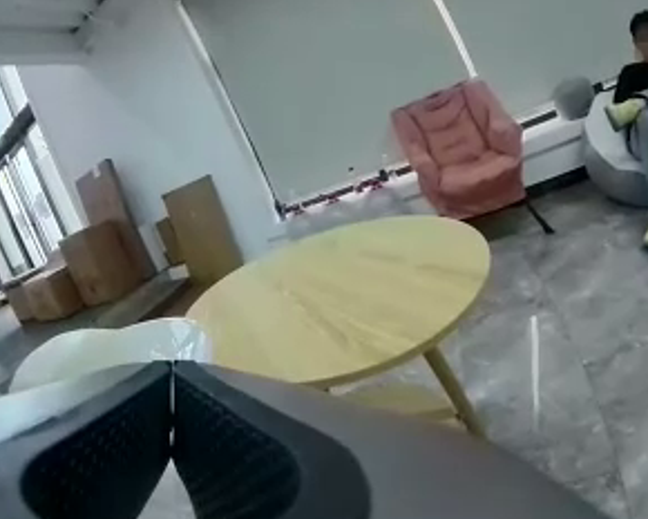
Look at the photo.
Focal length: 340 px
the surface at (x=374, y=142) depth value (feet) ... 7.9
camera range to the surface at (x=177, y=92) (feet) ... 7.9
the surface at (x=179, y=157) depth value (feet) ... 8.7
